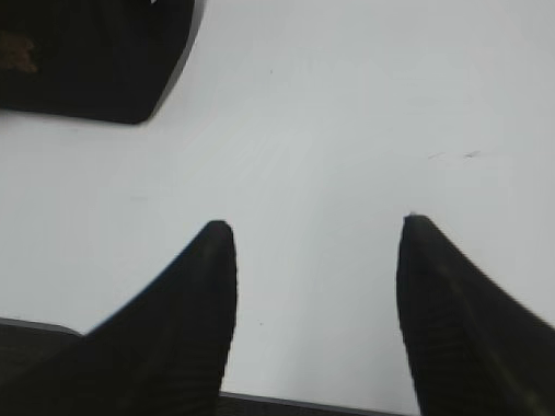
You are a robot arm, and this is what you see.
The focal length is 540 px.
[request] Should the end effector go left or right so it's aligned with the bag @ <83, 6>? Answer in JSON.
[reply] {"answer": "left"}
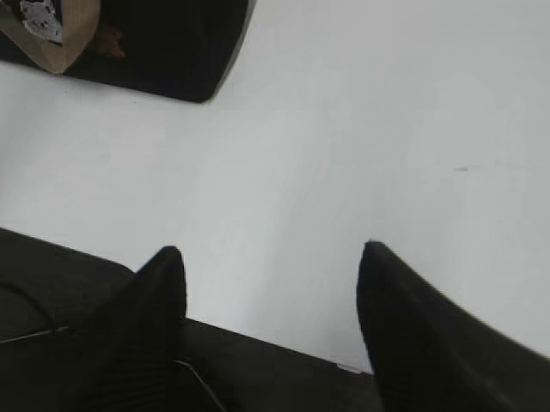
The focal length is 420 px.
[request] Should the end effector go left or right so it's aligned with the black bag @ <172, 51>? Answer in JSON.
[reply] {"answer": "left"}
